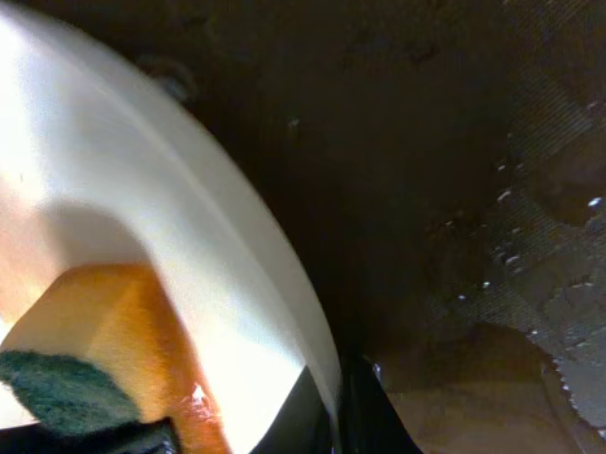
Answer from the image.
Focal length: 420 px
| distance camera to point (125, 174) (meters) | 0.10 |
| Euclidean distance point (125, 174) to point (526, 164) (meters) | 0.09 |
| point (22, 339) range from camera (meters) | 0.11 |
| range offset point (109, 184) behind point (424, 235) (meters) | 0.04 |
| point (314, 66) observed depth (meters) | 0.07 |
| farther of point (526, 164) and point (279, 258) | point (279, 258) |
